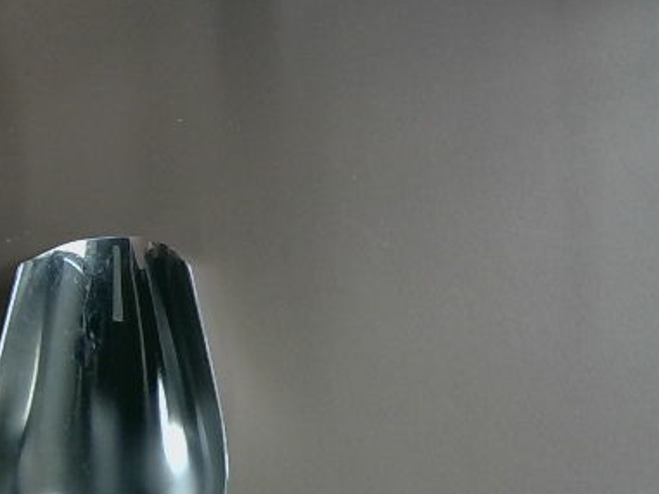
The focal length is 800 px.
does point (481, 346) sit further than 18 cm away from the lens
Return a boolean.
Answer:
True
How far away does point (94, 411) sit from the point where this was shot?
Answer:
32.8 cm
Say the depth of point (588, 154).
Answer:
35.6 cm
What is the direct line distance between point (542, 432) and point (123, 443)?
Answer:
18.1 cm
I'm wondering how far point (481, 346) is from point (469, 475).
Answer:
5.8 cm
What is the depth value of point (123, 443)?
Answer:
32.8 cm
In this picture, how far from the camera is point (542, 432)?
Answer:
35.3 cm
depth from camera for point (146, 38)
Answer:
35.3 cm
